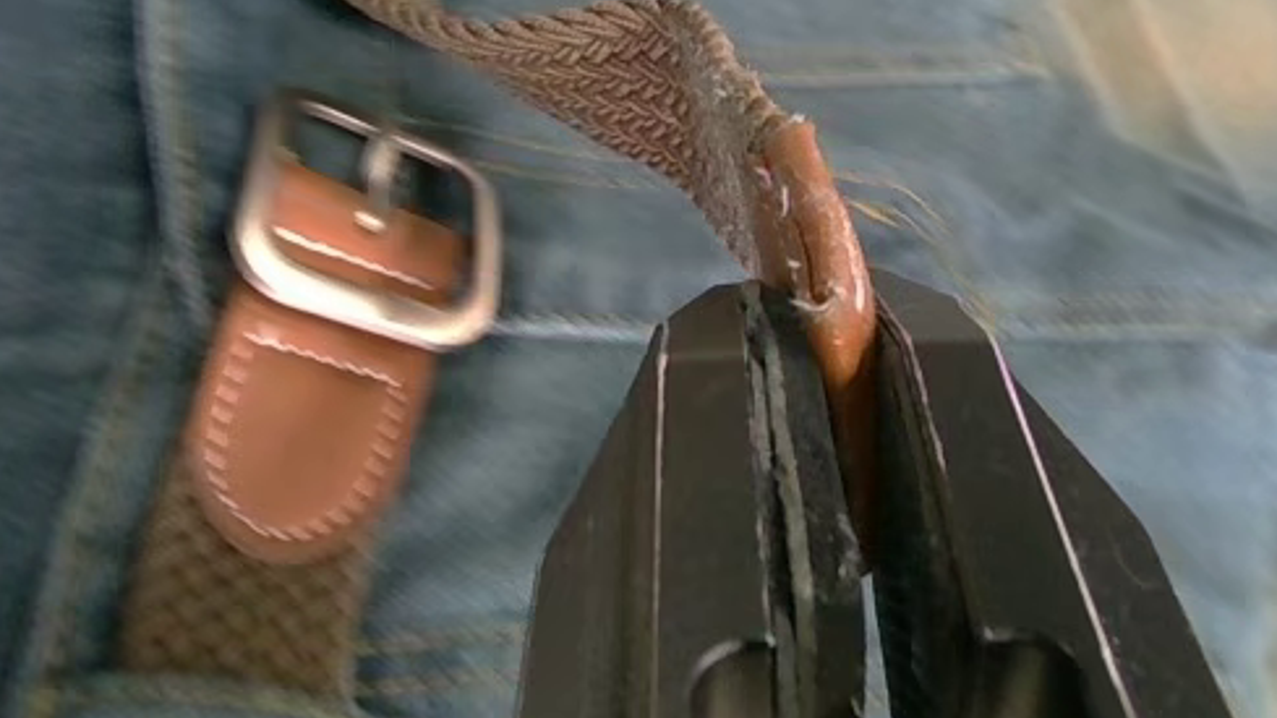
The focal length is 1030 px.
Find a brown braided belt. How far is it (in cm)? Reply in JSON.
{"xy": [776, 191], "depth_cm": 8.9}
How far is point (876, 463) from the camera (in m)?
0.08
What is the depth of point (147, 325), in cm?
15.9
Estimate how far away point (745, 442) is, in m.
0.07
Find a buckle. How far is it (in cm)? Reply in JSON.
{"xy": [440, 327], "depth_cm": 16.6}
